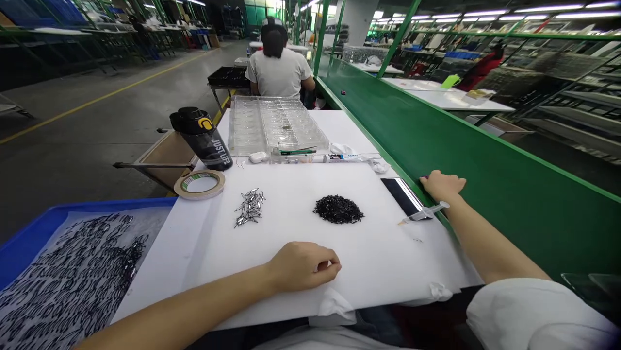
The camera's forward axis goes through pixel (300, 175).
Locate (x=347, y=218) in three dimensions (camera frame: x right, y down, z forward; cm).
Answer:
(10.0, 12.0, 32.4)

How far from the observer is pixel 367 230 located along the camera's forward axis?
1.025 feet

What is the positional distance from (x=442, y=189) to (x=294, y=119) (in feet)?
1.941

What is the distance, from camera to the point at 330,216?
1.065 feet

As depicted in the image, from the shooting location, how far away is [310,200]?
360 millimetres

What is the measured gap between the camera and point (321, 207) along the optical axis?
340mm

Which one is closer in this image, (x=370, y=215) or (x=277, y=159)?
(x=370, y=215)

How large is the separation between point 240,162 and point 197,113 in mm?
194

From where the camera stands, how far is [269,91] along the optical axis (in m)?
1.157

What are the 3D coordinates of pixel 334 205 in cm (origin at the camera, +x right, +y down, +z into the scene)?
(7.6, 8.7, 33.9)

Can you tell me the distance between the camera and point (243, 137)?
0.522 metres

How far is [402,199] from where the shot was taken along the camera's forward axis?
384mm

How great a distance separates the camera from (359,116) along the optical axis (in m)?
0.805

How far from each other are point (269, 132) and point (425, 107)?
99.1cm

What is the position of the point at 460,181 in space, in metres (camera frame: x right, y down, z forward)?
(0.415, 0.019, 0.396)

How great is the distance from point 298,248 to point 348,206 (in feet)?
0.551

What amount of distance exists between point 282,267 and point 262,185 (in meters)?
0.230

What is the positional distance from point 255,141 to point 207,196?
0.288m

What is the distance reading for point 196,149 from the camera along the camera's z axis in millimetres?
367
